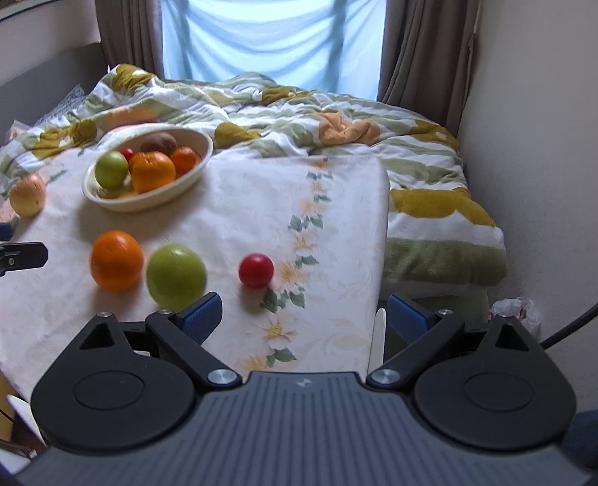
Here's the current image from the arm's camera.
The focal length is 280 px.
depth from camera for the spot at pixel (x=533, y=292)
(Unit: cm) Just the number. 48.4
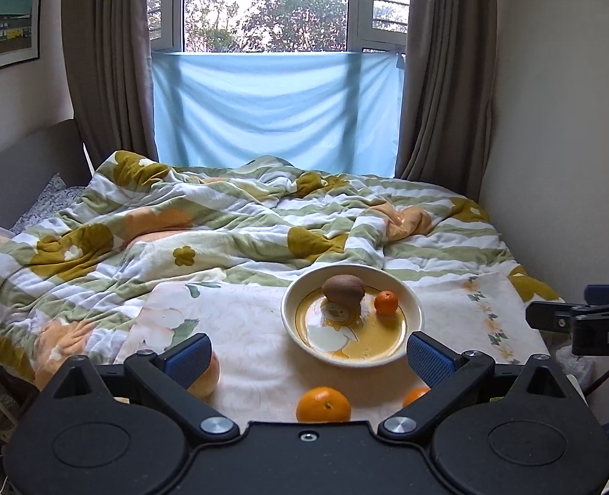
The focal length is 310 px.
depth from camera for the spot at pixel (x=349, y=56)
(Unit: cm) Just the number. 127.7
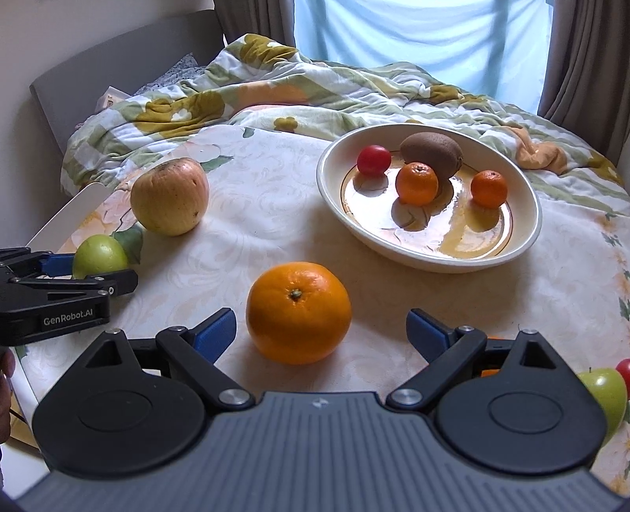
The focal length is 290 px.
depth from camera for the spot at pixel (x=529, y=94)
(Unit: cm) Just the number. 97.8
